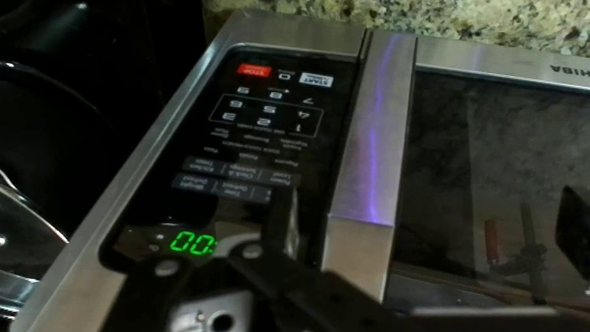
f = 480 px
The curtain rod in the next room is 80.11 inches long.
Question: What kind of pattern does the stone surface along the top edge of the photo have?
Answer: Speckled

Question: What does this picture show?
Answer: An upside-down view of a stainless steel and black microwave with a keypad and a lit green display, with dark gripper parts in the foreground.

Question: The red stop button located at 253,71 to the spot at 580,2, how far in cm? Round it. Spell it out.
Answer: Twenty-three centimetres

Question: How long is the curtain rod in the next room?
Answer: 80.11 inches

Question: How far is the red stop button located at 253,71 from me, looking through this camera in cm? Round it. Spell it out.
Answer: Thirty centimetres

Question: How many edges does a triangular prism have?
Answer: Nine

